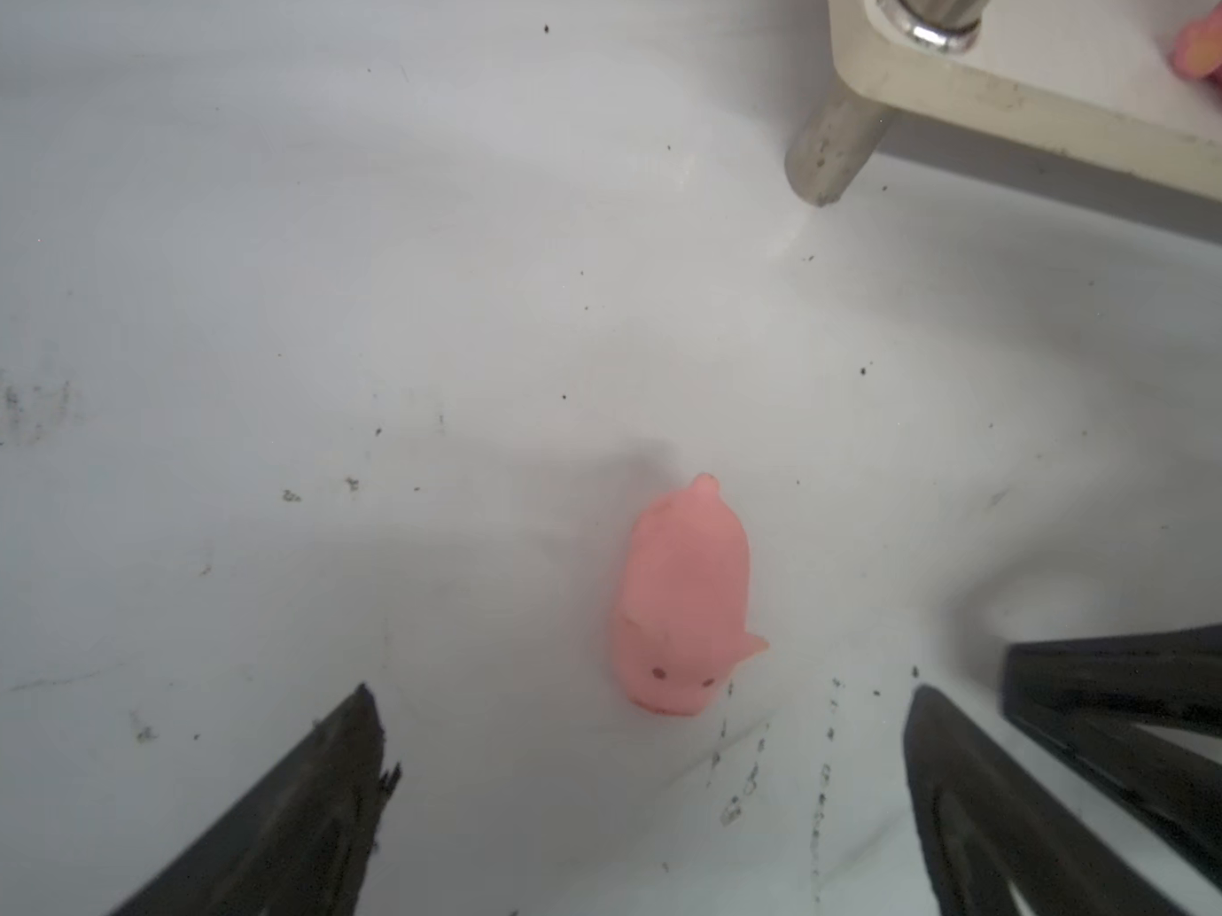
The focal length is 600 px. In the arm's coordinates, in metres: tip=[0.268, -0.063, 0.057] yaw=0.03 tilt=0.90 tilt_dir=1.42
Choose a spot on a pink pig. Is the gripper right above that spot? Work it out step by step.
Pink pig: at (681, 639)
Going straight down, the gripper lands at: (591, 711)
Gap right in the picture ≈ 0.015 m
Gap up in the picture ≈ 0.014 m
Picture right, in the arm's axes = (cos(yaw), sin(yaw)) = (cos(0.03), sin(0.03)) = (1.000, 0.030)
Picture up, in the arm's axes = (-sin(yaw), cos(yaw)) = (-0.030, 1.000)
Move = gap right × picture right + gap up × picture up = 0.015 × (1.000, 0.030) + 0.014 × (-0.030, 1.000) = (0.015, 0.014) m
Target = tip + move = (0.268, -0.063) + (0.015, 0.014) = (0.283, -0.049) m
Length of the move = √(0.015² + 0.014²) = 0.021 m
Lined up (within 0.02 m)? 0.021 ≥ 0.02, so no
